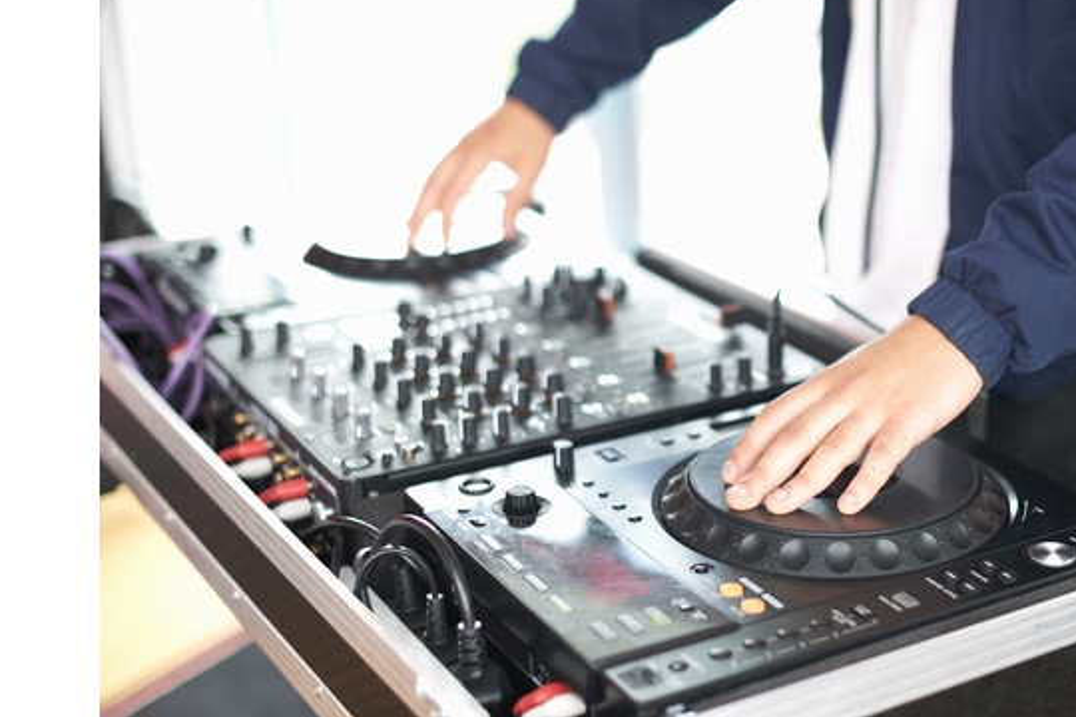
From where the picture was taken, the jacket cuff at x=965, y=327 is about 1.3m away.
